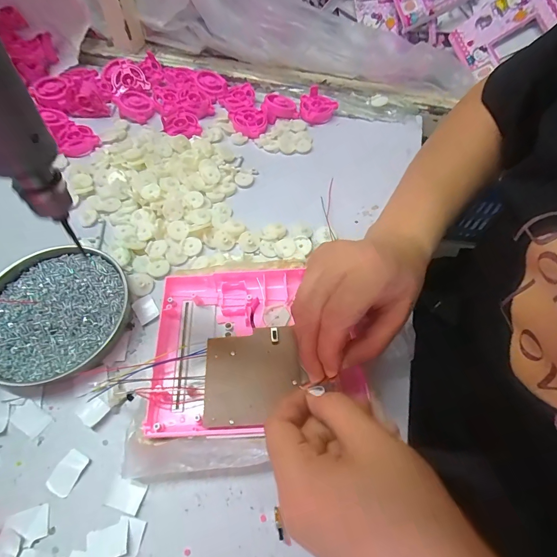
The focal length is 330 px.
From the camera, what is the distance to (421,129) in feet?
1.571

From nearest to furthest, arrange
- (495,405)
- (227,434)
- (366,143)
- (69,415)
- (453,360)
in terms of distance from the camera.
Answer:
(227,434)
(69,415)
(495,405)
(453,360)
(366,143)

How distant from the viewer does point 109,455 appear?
26.2 centimetres

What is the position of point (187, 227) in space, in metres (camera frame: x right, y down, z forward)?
(-0.101, -0.057, 0.365)

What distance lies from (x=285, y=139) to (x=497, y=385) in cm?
37.1

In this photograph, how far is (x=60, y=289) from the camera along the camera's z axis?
31.7 cm

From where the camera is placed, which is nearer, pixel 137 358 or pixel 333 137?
pixel 137 358

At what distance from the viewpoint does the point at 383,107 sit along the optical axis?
1.587 feet

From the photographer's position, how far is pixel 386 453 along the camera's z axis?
173mm

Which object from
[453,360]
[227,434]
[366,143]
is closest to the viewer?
[227,434]

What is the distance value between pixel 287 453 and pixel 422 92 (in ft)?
1.699

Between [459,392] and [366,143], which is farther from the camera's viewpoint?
[366,143]

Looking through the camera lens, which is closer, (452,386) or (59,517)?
(59,517)

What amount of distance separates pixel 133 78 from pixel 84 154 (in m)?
0.156

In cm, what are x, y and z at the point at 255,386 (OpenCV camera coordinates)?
(-1.8, 8.2, 25.6)

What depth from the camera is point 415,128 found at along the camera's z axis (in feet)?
1.569

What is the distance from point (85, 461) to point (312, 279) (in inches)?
8.92

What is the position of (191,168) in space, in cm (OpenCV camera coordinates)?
(-10.8, -13.7, 40.8)

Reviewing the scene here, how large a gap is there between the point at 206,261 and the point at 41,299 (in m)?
0.159

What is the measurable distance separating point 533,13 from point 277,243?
0.496m

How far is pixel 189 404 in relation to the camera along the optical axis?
25.5 cm

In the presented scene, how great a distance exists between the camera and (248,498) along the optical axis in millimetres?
254

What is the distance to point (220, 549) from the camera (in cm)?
23.7
